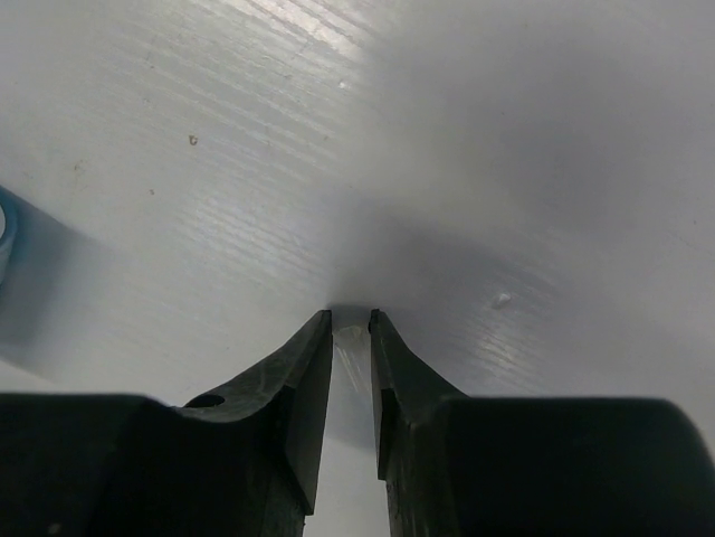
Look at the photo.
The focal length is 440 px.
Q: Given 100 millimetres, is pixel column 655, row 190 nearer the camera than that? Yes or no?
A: No
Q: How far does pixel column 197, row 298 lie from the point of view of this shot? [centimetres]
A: 15.1 centimetres, roughly.
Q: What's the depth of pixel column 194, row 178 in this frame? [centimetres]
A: Pixel column 194, row 178 sits about 13.4 centimetres away.
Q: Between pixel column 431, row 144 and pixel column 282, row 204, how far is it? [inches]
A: Estimated: 1.9 inches.
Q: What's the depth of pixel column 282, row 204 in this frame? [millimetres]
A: Pixel column 282, row 204 sits about 135 millimetres away.
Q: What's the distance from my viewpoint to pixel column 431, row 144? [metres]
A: Estimated at 0.124 metres.
